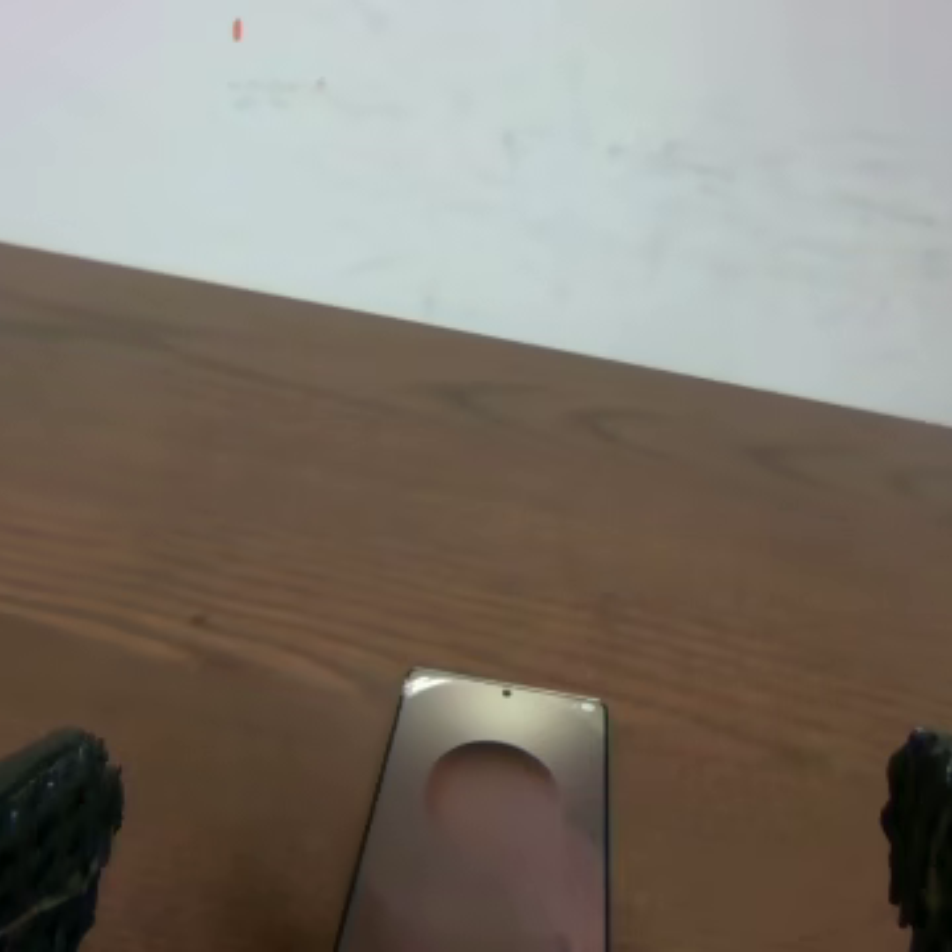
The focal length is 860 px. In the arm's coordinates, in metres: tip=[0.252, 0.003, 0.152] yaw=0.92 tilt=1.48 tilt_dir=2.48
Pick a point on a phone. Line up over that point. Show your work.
Phone: pixel (482, 863)
Where the gripper would land: below the image
Offset right in the image ≈ 0.023 m
Offset up in the image ≈ 0.099 m
Image right, in the arm's axes = (cos(yaw), sin(yaw)) = (cos(0.92), sin(0.92)) = (0.606, 0.796)
Image up, in the arm's axes = (-sin(yaw), cos(yaw)) = (-0.796, 0.606)
Move = offset right · image right + offset up · image up = 0.023 · (0.606, 0.796) + 0.099 · (-0.796, 0.606) = (-0.065, 0.078) m
New position = tip + move = (0.252, 0.003) + (-0.065, 0.078) = (0.187, 0.081) m
Length of the move = √((-0.065)² + 0.078²) = 0.102 m
Lined up already (within 0.02 m)? 0.102 ≥ 0.02, so no
